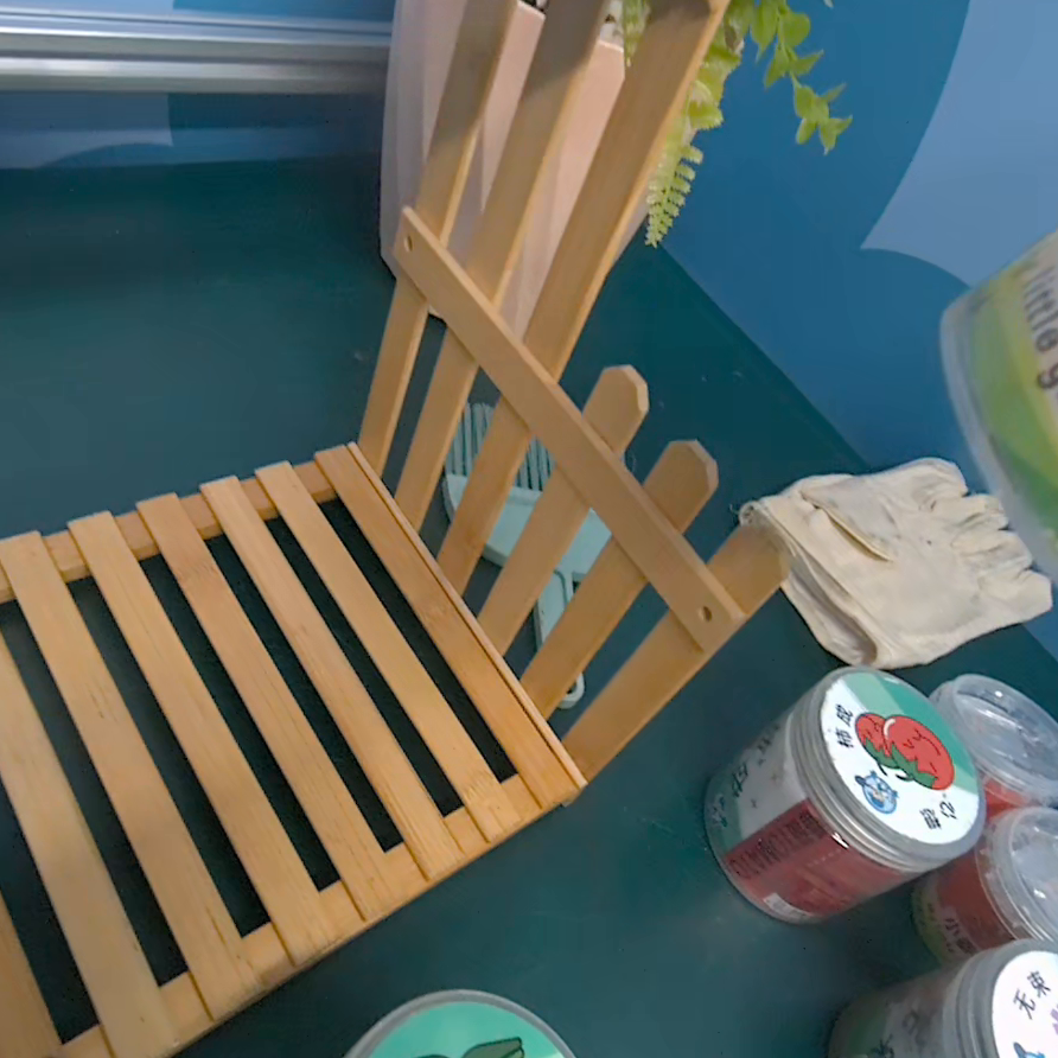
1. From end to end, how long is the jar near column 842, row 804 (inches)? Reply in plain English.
I'd put the jar near column 842, row 804 at 4.4 inches.
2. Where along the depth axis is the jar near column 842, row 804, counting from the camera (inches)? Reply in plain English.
That's 12.4 inches.
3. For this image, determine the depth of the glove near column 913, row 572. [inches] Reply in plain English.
Maybe 20.6 inches.
